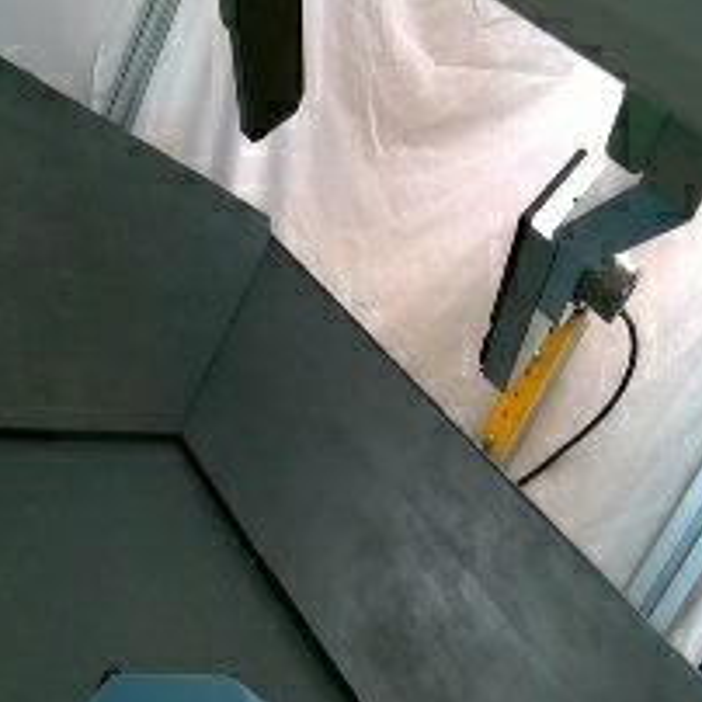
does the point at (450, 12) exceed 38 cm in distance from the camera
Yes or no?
yes
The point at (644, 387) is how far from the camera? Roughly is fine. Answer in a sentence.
The estimated depth of the point at (644, 387) from the camera is 54 cm.
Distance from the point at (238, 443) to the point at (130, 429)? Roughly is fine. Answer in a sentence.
In the real scene, the point at (130, 429) and the point at (238, 443) are separated by 10 cm, point to point.
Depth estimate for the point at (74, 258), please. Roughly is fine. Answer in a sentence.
Seen from the camera, the point at (74, 258) lies at a depth of 43 cm.
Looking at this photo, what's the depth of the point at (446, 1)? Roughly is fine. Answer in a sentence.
Relative to the camera, the point at (446, 1) sits at a depth of 71 cm.
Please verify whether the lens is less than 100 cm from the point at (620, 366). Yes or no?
yes
